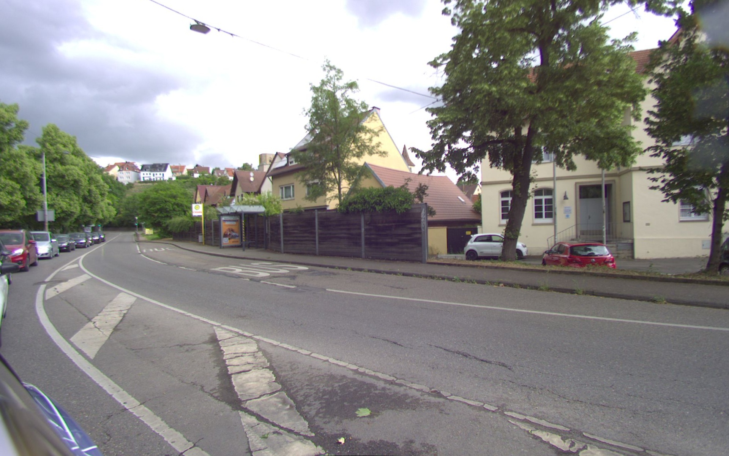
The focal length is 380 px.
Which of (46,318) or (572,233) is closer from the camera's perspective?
(46,318)

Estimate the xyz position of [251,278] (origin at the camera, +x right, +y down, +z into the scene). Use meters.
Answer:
(-3.49, 1.63, 12.29)

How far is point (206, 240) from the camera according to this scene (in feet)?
104

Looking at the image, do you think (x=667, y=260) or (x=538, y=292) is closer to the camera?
(x=538, y=292)

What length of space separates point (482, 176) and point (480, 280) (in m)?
16.7

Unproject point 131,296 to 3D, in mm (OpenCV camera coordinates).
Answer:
(-5463, 1626, 9085)

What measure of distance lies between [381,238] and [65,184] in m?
51.8

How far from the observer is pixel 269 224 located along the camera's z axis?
2257 cm

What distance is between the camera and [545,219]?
77.6 feet

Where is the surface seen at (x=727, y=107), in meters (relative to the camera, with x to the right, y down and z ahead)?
(7.57, -2.38, 7.78)

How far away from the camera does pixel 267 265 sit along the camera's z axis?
633 inches

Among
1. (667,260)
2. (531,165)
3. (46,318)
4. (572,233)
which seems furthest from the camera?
(572,233)

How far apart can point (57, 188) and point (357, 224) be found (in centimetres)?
5112

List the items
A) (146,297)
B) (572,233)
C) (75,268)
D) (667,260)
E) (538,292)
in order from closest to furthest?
(538,292) → (146,297) → (75,268) → (667,260) → (572,233)

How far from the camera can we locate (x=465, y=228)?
101 feet

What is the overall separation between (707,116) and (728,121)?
0.76 meters

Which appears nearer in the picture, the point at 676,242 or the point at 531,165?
the point at 531,165

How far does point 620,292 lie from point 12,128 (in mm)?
47261

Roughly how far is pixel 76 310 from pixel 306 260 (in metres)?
9.12

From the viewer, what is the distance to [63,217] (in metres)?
48.8

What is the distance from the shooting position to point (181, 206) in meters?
48.8

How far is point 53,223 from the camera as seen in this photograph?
165 ft

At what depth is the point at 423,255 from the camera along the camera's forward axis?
1323 cm
